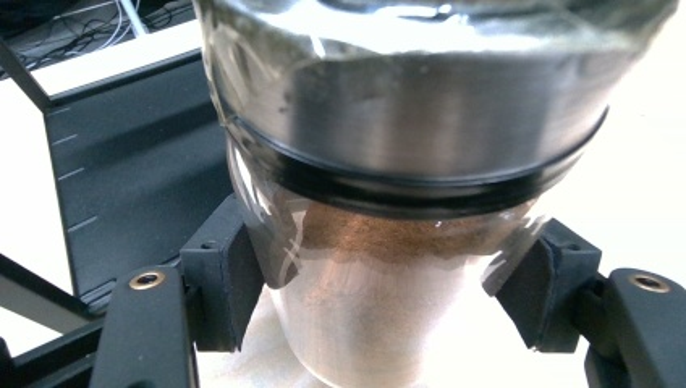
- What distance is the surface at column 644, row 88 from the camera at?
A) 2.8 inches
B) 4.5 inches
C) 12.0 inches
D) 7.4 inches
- C)
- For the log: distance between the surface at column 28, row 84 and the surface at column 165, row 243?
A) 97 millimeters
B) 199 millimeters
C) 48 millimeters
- B)
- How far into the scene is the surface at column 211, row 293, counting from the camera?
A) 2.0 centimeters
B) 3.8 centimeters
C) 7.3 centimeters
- C)
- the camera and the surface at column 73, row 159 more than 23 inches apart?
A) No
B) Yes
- A)
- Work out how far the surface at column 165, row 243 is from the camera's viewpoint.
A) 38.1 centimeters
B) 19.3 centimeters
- B)
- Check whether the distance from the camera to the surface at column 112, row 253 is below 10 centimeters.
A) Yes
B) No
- B)
